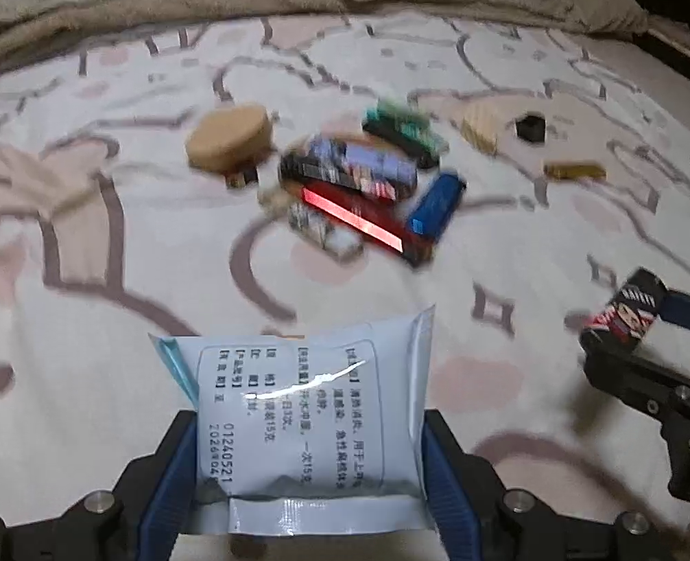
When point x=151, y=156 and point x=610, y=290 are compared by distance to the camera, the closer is point x=610, y=290.
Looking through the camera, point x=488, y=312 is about 21.3 cm away.
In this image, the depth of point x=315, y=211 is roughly 24.5 cm.
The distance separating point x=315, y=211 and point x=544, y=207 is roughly 17.4 cm.
